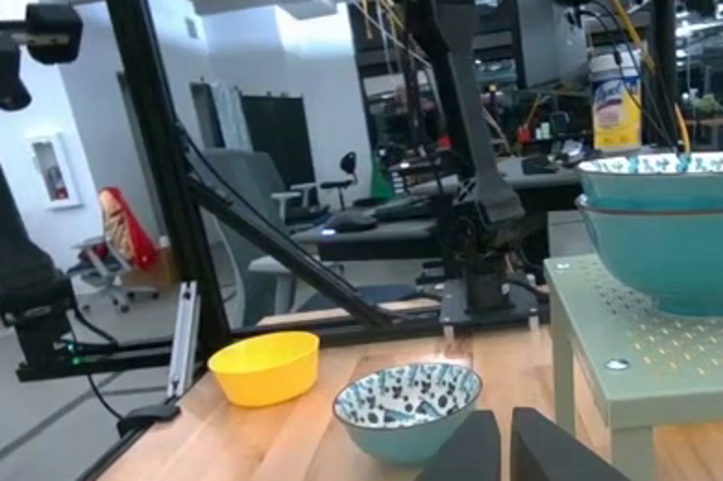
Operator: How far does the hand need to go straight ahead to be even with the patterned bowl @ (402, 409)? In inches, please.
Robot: roughly 14.5 in
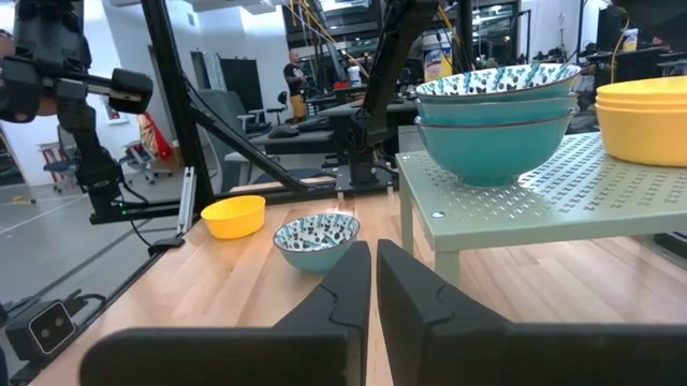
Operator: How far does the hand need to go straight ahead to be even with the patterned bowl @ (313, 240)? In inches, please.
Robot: roughly 14.5 in
